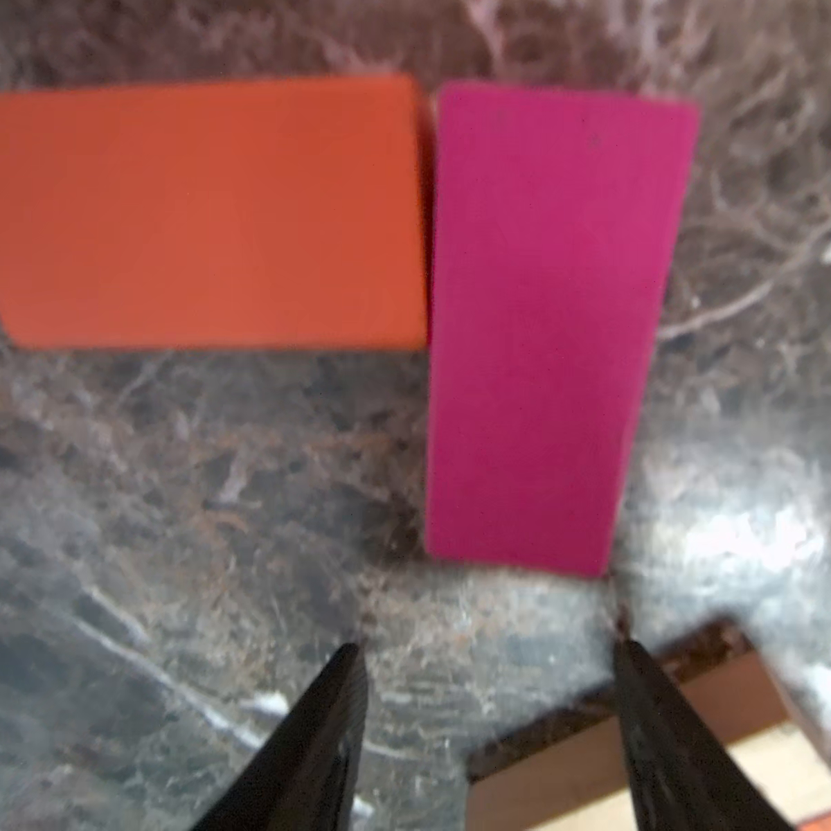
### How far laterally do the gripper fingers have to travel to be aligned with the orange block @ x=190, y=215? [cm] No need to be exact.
Looks like 4 centimetres left.

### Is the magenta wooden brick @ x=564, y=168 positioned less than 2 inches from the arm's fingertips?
no

